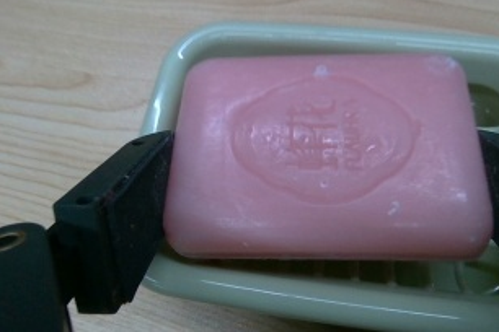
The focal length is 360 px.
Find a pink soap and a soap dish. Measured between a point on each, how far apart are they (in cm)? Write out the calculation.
Pink soap: pixel (328, 165), depth ≈ 8.5 cm
Soap dish: pixel (382, 295), depth ≈ 8.5 cm
Offset in the image plane ≈ 3.4 cm
Depth offset = 8.5 − 8.5 = 0.0 cm
Distance = √(offset in the image plane² + depth offset²) = √(3.4² + 0.0²) = 3.4 cm
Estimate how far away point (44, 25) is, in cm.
16.5
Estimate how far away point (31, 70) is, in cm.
15.5
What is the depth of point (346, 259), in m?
0.084
